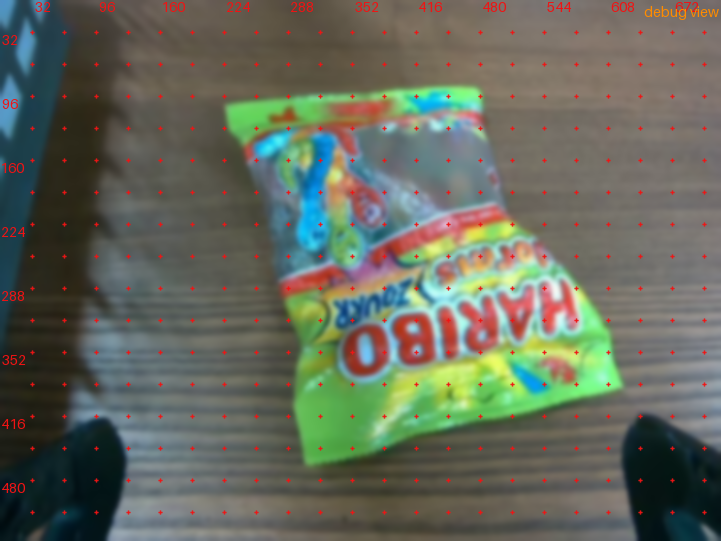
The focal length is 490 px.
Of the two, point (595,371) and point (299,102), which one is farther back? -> point (299,102)
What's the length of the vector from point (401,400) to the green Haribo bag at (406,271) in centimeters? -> 5.2
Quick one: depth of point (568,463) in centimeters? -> 20.1
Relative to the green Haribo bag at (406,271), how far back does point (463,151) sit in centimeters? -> 3.2
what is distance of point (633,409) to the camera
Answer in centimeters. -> 21.3
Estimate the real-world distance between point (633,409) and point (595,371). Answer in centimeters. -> 2.7
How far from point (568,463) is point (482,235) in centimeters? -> 10.2
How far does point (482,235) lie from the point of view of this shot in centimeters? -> 20.4
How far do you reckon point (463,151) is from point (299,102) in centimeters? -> 8.7
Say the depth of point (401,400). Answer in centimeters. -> 19.0
